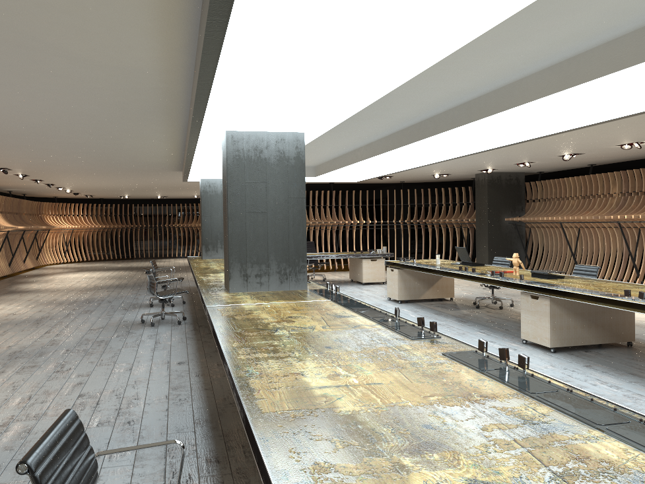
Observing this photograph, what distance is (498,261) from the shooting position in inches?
406

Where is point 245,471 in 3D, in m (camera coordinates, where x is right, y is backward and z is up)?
(-0.46, -3.56, -1.39)

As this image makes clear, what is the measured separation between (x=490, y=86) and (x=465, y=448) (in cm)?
434

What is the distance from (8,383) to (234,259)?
2513 millimetres

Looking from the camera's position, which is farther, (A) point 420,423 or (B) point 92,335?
(B) point 92,335

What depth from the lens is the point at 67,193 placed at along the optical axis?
2014 centimetres

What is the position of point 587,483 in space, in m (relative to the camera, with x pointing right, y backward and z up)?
(0.76, -1.68, -0.69)

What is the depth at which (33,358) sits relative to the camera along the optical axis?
6694 millimetres

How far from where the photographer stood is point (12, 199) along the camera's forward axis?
750 inches

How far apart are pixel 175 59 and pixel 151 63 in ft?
0.77

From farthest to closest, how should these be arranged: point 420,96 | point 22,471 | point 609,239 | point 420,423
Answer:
point 609,239, point 420,96, point 420,423, point 22,471

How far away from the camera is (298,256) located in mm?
6660

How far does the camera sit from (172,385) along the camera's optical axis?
216 inches

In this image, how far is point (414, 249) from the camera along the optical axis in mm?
22829

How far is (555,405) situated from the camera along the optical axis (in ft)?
7.70

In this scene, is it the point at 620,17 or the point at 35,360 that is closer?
the point at 620,17

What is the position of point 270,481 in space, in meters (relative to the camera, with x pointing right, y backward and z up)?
(-0.15, -1.73, -0.71)

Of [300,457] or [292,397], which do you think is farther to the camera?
[292,397]

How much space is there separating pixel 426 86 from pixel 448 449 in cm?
419

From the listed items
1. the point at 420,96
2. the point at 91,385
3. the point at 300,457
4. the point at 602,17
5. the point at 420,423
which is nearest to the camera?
the point at 300,457

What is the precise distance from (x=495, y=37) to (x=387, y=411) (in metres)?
2.88

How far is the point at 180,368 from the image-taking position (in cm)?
613

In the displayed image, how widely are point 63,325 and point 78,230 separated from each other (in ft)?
55.8
